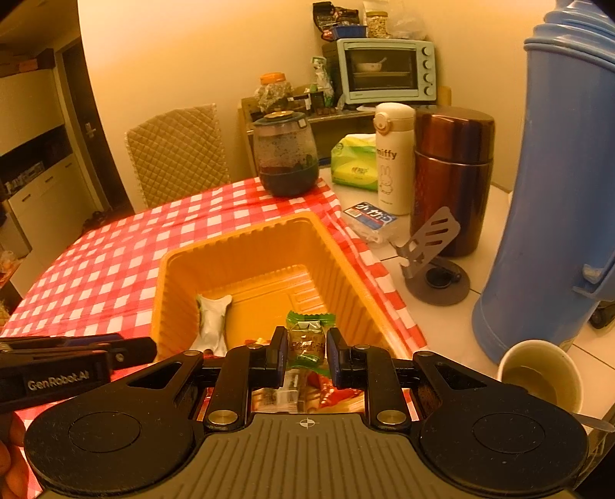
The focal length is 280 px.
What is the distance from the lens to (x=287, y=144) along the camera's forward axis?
0.50 metres

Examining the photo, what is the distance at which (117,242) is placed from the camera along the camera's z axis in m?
0.54

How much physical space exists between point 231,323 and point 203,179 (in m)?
1.01

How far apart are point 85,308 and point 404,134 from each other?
58.9cm

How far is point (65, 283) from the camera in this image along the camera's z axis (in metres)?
0.46

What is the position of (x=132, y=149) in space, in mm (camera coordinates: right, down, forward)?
(-742, -494, 996)

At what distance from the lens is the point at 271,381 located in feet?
0.29

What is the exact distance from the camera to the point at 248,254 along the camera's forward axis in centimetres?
37.2

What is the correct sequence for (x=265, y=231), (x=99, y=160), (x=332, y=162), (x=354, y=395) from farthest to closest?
1. (x=99, y=160)
2. (x=332, y=162)
3. (x=265, y=231)
4. (x=354, y=395)

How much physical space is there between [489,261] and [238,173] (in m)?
1.28

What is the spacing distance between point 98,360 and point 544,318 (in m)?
0.31

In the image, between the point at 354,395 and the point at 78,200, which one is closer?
the point at 354,395

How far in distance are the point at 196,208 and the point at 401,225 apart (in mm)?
434

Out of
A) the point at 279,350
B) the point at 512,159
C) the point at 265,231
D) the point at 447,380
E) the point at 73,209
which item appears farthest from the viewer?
the point at 73,209

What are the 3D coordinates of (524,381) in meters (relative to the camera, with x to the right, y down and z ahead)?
(0.189, 0.101, 0.180)

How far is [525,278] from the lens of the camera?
7.43 inches

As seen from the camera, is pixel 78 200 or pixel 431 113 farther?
pixel 78 200

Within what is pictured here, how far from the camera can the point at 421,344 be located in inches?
10.58

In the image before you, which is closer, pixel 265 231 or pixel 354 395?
pixel 354 395

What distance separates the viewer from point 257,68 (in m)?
1.10

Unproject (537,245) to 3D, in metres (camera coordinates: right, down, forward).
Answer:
(0.178, -0.015, 0.169)

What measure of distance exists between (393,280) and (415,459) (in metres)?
0.32

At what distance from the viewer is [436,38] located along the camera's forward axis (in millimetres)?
854
